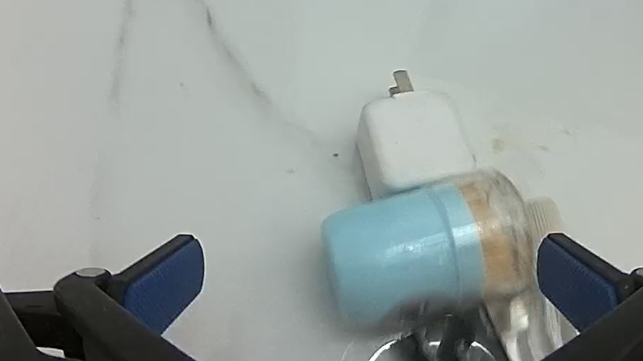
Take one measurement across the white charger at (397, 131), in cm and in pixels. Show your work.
Real size ≈ 4.4 cm
Opposite edges: (357, 144), (456, 113)
Apparent size = √((456 - 357)² + (144 - 113)²) = 104 px
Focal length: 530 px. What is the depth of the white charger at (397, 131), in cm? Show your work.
Depth = focal length · real size / apparent size = 530 · 4.4 / 104 = 22.4 cm
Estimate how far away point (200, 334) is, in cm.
19.1
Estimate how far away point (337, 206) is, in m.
0.23
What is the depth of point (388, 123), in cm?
21.9
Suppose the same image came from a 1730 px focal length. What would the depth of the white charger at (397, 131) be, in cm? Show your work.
Depth = focal length · real size / apparent size = 1730 · 4.4 / 104 = 73.2 cm
